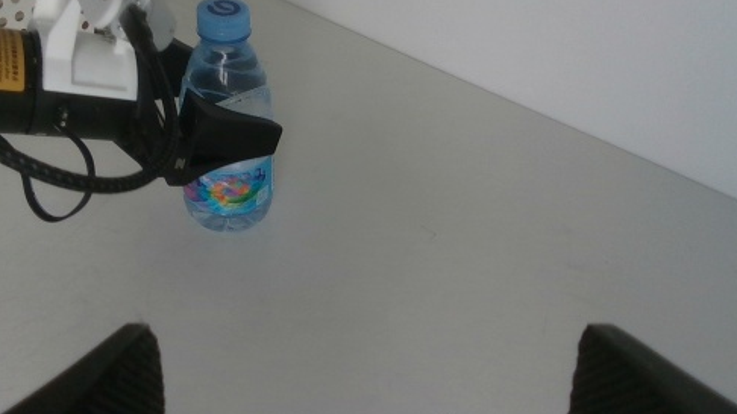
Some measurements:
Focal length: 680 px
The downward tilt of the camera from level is 42 degrees.
